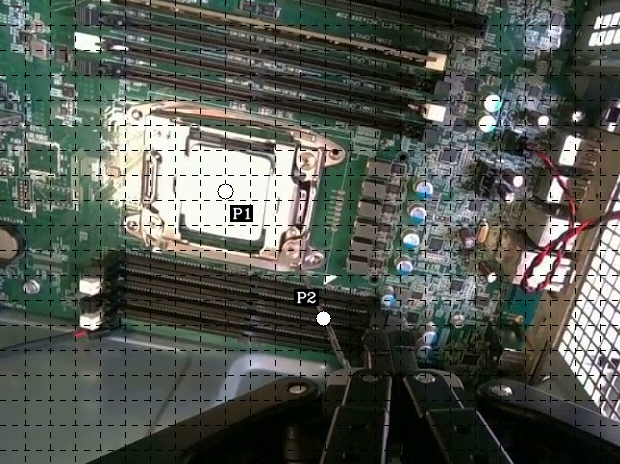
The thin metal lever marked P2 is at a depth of 23.1 centimeters.
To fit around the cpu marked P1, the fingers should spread 4.0 centimeters.
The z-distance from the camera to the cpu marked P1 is 21.0 centimeters.
